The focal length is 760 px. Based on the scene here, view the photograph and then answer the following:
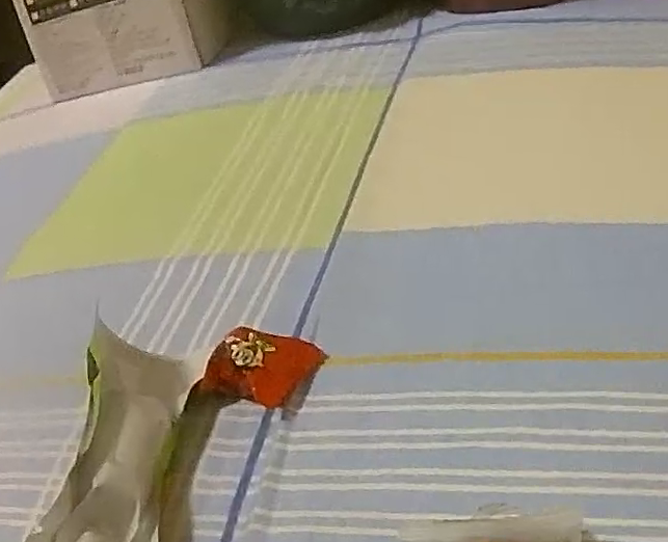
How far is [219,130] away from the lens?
0.429m

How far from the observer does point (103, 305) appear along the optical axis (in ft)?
1.060

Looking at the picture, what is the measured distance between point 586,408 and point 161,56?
0.411 m

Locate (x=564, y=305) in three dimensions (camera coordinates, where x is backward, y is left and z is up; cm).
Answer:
(-24.4, -7.4, -1.0)

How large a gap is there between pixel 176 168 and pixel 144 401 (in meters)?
0.193

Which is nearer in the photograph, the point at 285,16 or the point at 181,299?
the point at 181,299

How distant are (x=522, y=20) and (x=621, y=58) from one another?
9.0 centimetres

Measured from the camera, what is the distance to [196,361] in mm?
275

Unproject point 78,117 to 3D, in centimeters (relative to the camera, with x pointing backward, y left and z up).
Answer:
(-51.7, 17.9, 11.3)

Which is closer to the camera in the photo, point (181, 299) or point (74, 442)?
point (74, 442)

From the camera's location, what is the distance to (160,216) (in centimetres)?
37.0

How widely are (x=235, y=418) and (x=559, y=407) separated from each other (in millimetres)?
102

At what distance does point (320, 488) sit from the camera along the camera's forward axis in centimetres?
21.2

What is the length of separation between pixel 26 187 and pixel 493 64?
0.915 feet

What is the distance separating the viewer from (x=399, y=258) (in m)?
0.289

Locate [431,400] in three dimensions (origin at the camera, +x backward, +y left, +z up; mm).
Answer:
(-227, -29, -38)

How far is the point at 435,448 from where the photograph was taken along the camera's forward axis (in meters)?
0.212

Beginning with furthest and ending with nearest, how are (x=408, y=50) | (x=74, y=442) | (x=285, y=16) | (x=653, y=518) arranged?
(x=285, y=16)
(x=408, y=50)
(x=74, y=442)
(x=653, y=518)

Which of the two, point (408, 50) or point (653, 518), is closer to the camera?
point (653, 518)

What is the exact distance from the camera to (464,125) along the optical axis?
1.183 feet

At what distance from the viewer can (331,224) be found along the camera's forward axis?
321mm

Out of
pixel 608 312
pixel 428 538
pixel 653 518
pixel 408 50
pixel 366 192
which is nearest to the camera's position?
pixel 428 538

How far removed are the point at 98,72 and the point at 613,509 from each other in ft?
1.573
